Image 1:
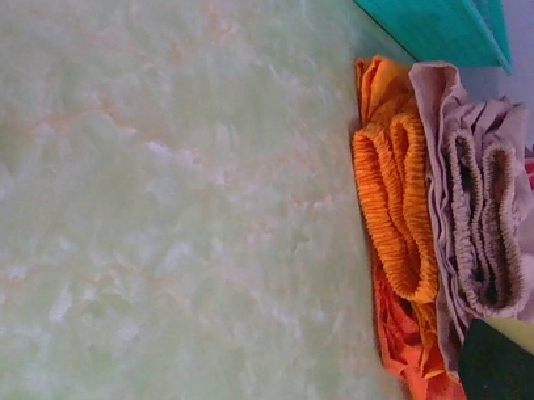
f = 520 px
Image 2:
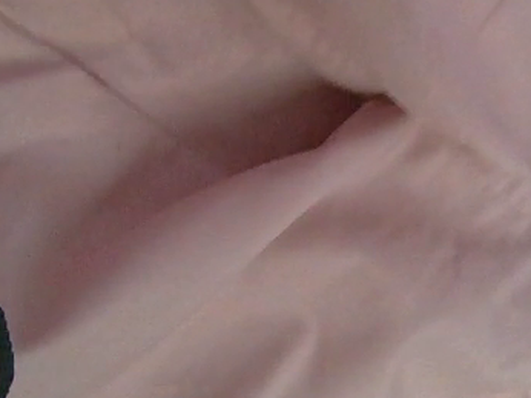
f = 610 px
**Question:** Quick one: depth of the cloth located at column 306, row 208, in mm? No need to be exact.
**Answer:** It's 222 millimeters away.

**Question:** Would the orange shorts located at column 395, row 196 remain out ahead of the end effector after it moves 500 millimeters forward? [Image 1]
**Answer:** no

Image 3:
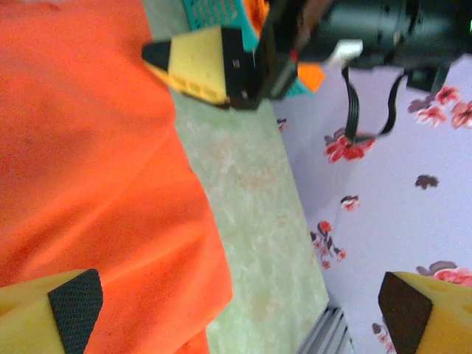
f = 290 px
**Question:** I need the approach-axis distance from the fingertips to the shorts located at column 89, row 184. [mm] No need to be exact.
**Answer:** 76 millimeters along the approach axis.

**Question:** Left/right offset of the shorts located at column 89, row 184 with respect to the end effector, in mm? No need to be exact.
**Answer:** About 89 millimeters left, I think.

